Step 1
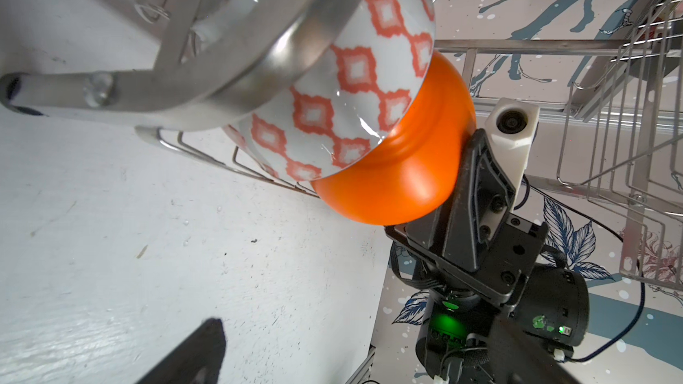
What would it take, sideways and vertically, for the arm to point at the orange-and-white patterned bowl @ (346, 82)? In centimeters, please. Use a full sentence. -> For the TCP to aim directly at the orange-and-white patterned bowl @ (346, 82), the required in-plane correction is 0.2 cm to the left and 7.1 cm up.
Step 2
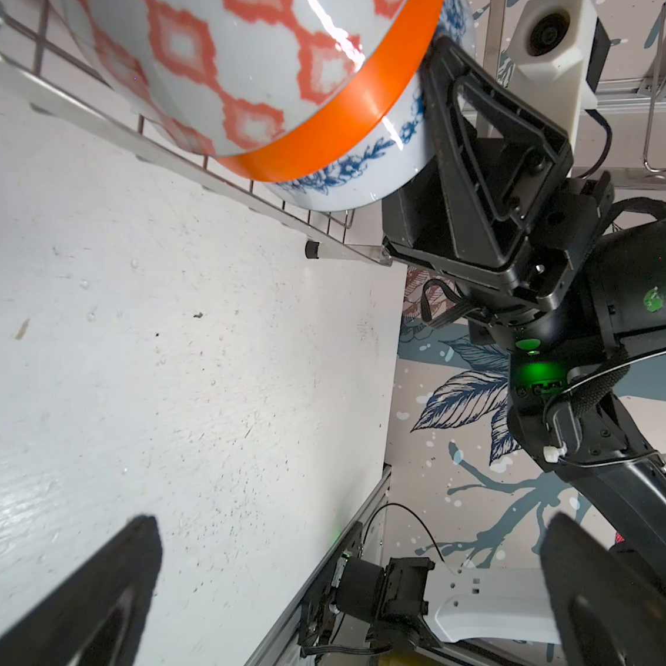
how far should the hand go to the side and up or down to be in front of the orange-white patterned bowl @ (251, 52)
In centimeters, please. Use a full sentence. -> The in-plane displacement between the gripper axis and the orange-white patterned bowl @ (251, 52) amounts to 2.0 cm to the left and 9.5 cm up.
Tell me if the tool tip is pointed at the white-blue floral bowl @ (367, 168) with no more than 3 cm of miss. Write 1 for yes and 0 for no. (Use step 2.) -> 0
